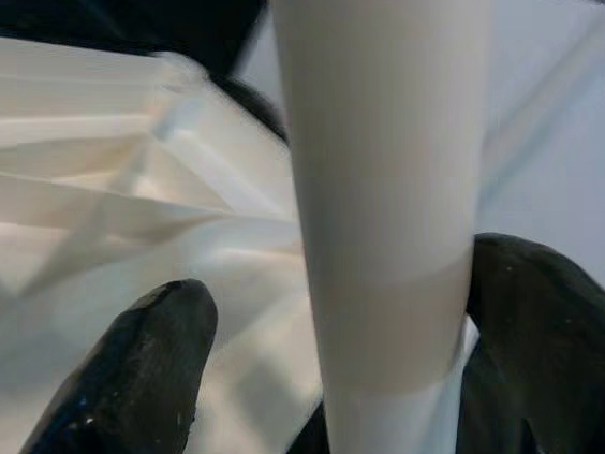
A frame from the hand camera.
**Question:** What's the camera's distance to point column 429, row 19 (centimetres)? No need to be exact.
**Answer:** 6 cm

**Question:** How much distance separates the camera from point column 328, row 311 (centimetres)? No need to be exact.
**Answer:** 9 cm

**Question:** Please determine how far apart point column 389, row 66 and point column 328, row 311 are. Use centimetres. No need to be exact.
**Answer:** 5 cm

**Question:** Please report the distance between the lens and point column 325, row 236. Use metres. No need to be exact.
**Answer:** 0.08 m

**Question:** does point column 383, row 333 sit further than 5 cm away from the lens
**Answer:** yes

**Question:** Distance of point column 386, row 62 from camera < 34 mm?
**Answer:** no

